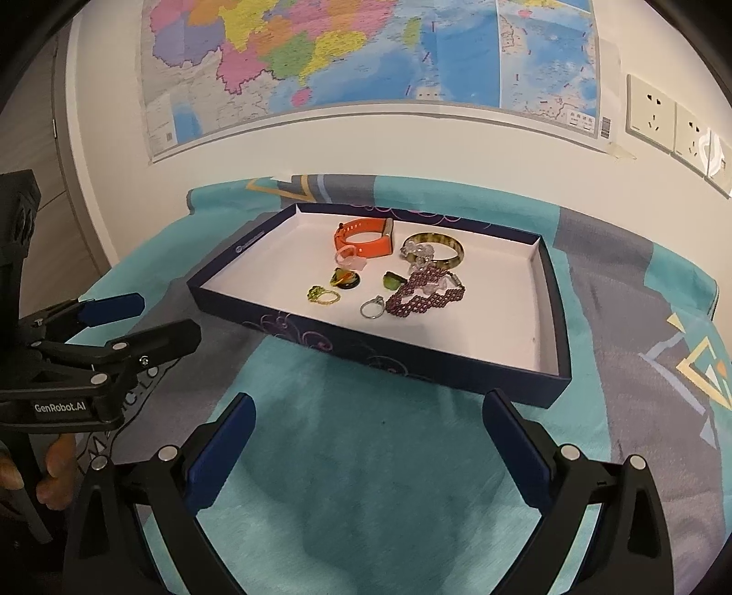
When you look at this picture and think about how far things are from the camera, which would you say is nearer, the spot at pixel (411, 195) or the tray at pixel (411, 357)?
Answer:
tray at pixel (411, 357)
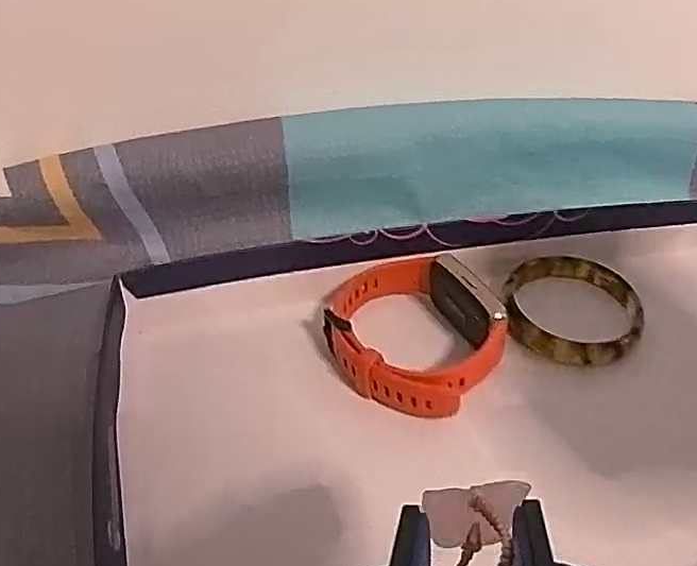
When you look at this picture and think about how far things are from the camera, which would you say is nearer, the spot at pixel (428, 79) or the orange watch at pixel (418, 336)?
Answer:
orange watch at pixel (418, 336)
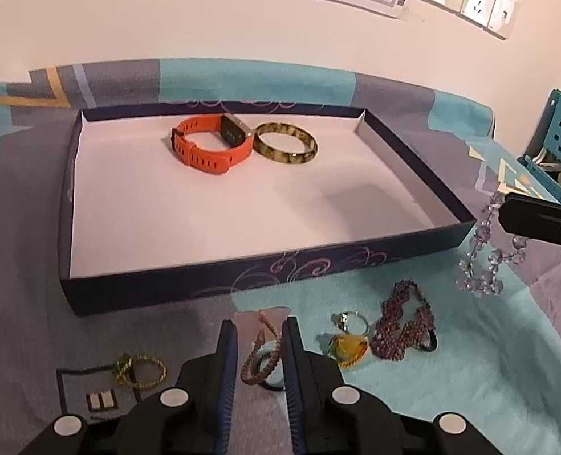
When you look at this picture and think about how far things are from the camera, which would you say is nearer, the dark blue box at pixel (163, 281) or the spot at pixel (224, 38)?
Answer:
dark blue box at pixel (163, 281)
